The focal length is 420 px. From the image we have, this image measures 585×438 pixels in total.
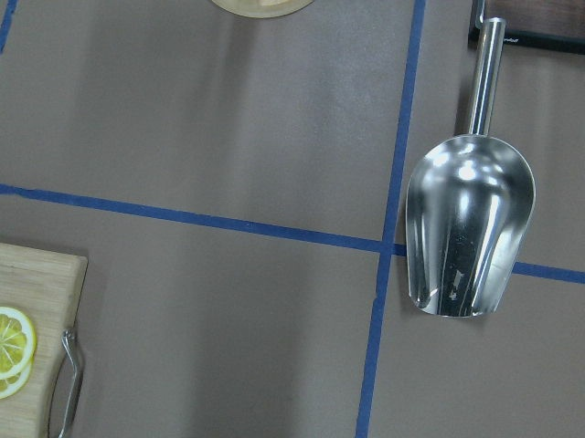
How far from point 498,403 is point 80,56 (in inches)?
19.27

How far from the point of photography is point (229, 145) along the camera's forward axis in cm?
38.8

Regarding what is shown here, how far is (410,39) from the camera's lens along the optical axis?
1.288 feet

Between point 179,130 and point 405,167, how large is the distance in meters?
0.209

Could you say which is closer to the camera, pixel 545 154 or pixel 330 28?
pixel 545 154

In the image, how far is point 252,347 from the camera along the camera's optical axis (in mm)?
362

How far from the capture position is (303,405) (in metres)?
0.353

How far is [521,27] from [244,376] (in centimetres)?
39.0

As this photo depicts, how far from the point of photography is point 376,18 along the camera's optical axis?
398mm

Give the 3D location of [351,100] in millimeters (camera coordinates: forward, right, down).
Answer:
(387, 53, -107)

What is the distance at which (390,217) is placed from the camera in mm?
370

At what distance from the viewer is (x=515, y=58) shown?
0.384 metres

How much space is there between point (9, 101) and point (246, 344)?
12.78 inches

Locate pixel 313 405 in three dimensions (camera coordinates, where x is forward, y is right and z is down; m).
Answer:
(0.353, 0.017, 0.157)

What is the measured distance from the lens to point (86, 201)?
1.273 ft

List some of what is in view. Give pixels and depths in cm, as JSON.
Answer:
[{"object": "metal scoop", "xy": [469, 227], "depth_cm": 32.8}]

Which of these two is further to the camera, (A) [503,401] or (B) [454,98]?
(B) [454,98]

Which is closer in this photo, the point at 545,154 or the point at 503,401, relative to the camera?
the point at 503,401
